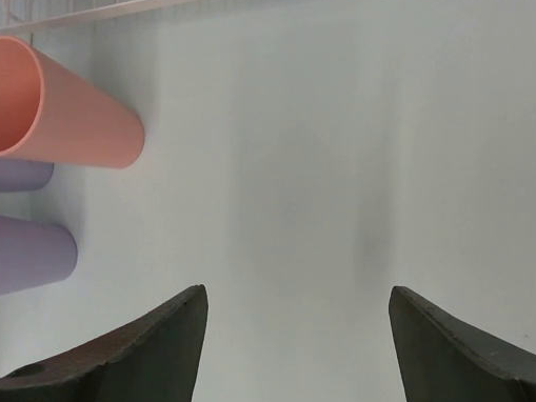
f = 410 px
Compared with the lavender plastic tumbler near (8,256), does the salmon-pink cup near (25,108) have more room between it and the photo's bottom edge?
Yes
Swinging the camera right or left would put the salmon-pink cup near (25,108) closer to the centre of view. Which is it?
Left
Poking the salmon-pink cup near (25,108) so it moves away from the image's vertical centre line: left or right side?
Right
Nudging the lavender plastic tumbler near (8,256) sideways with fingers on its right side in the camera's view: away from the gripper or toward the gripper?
Away from the gripper
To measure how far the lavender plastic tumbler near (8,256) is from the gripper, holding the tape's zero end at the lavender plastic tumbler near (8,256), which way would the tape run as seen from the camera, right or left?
Right
